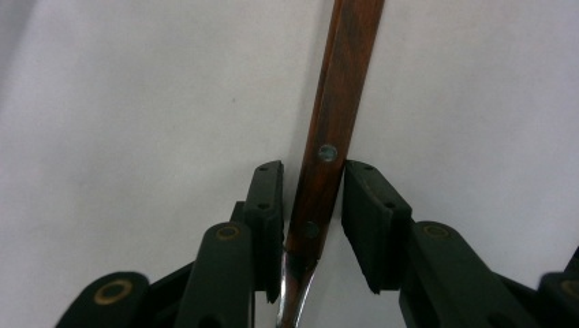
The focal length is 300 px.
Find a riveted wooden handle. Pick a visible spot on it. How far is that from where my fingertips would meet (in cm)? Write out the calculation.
Where the fingertips would meet: pixel (314, 184), depth ≈ 11.4 cm
Riveted wooden handle: pixel (342, 82), depth ≈ 8.6 cm
Ahead = object depth - fingertip depth = 8.6 - 11.4 = -2.8 cm
Right of the fingertips ≈ 0.6 cm
Down from the fingertips ≈ -3.1 cm
Total distance = √(ahead² + right² + down²) = √((-2.8)² + 0.6² + (-3.1)²) = 4.2 cm
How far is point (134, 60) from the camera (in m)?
0.10
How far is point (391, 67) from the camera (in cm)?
10.7
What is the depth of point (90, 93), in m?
0.11
